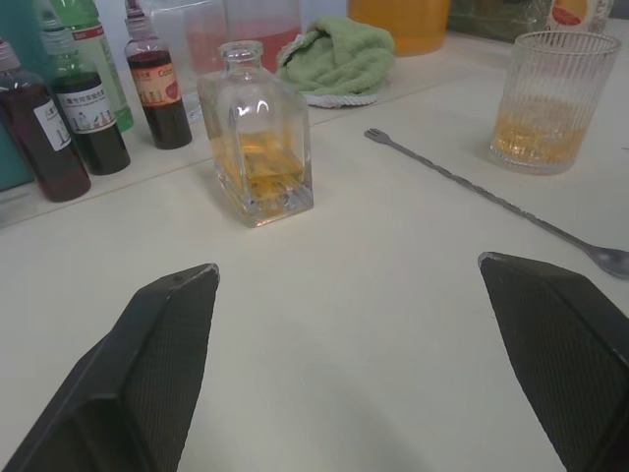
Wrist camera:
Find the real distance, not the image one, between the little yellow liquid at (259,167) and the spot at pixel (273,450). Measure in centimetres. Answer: 17.4 centimetres
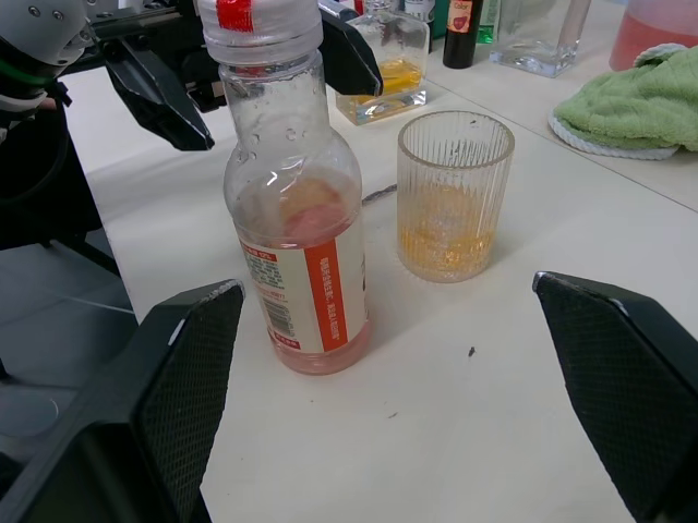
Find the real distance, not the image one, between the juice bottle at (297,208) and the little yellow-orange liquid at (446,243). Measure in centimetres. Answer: 13.1 centimetres
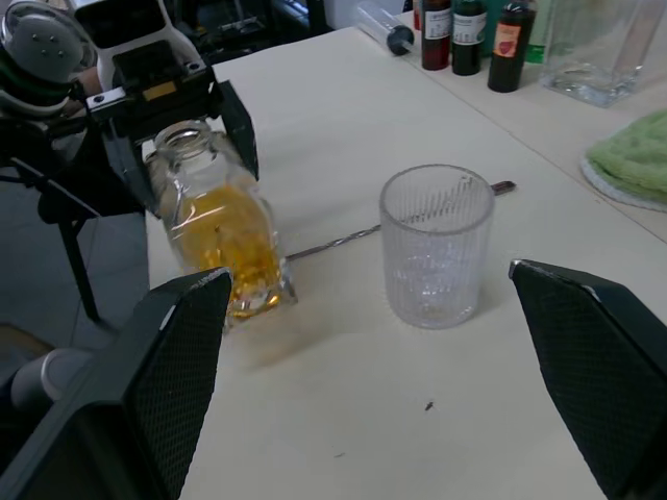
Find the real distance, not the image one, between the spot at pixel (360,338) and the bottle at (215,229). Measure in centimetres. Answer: 12.7 centimetres
